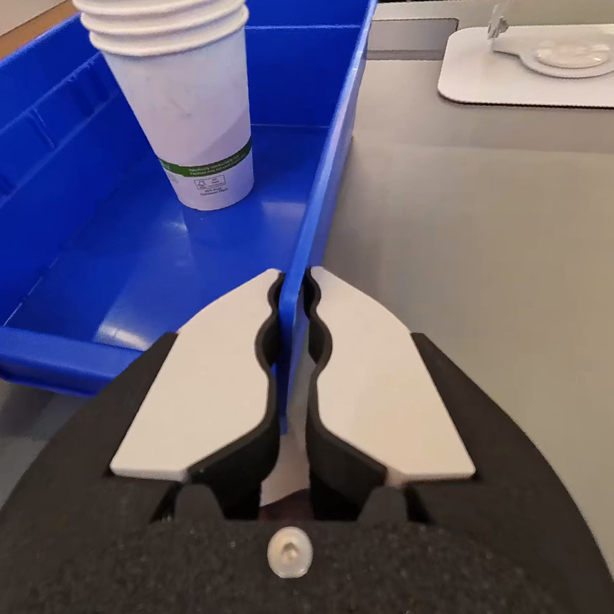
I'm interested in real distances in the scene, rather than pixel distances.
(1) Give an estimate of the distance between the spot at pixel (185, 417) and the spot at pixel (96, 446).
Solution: I'd say 1.6 centimetres.
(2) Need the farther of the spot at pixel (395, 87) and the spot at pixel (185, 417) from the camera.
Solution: I think the spot at pixel (395, 87).
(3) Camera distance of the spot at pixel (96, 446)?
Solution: Looks like 6.6 centimetres.
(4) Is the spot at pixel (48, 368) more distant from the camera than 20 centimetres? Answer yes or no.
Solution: no
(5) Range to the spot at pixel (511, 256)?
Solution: Looks like 23.1 centimetres.
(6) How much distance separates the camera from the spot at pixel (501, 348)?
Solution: Close to 19.6 centimetres.
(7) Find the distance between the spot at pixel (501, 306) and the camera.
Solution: It's roughly 21.1 centimetres from the lens.
